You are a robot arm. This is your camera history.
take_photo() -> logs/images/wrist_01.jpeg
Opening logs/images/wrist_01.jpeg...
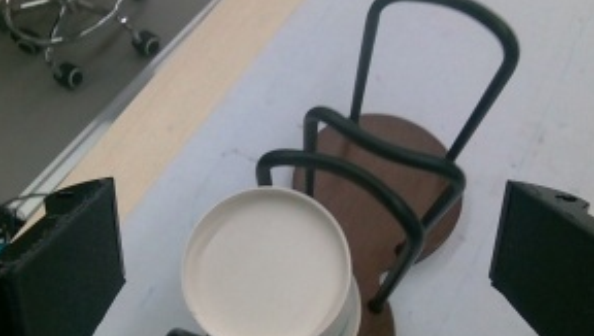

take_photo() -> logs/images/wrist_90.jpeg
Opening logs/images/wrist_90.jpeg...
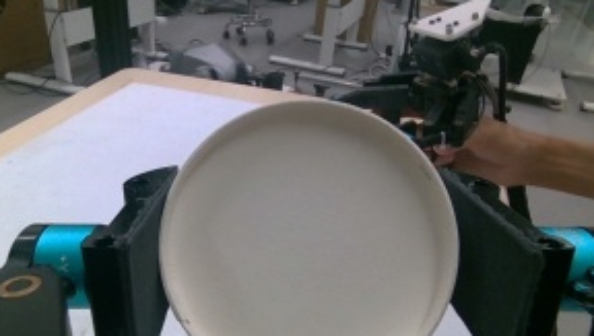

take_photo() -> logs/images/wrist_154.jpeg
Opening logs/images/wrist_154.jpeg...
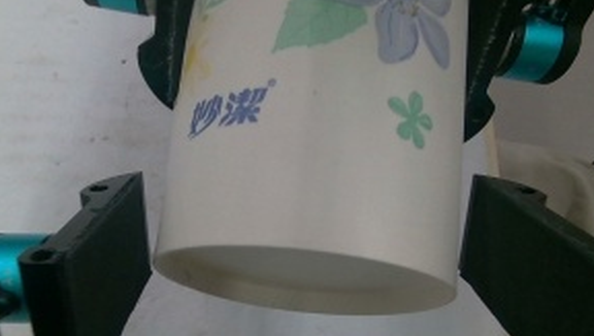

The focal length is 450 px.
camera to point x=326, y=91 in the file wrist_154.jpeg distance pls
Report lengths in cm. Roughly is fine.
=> Depth: 7 centimeters.
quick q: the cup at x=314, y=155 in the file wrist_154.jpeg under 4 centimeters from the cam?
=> nope
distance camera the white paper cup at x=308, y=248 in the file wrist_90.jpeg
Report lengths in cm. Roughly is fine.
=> The depth is 9 centimeters.
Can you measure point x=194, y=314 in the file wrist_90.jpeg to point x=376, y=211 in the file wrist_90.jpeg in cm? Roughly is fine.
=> They're about 4 centimeters apart.
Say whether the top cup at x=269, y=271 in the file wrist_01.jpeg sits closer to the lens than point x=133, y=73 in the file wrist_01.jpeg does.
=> yep
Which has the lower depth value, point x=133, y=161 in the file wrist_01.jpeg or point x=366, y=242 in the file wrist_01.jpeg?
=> Point x=366, y=242 in the file wrist_01.jpeg is closer to the camera.
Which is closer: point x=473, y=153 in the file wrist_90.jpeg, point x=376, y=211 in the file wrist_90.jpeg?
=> Point x=376, y=211 in the file wrist_90.jpeg is nearer the lens.
